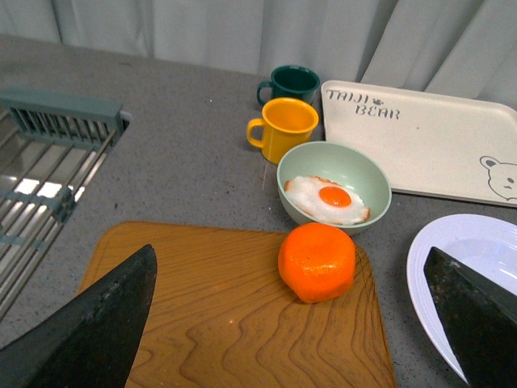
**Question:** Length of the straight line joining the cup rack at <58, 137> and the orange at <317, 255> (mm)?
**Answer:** 499 millimeters

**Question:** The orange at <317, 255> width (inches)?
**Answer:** 2.7 inches

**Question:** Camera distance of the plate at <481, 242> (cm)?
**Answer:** 37.7 centimeters

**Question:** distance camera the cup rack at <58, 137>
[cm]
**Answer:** 55.0 centimeters

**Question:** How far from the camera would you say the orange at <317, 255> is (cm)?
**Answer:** 28.9 centimeters

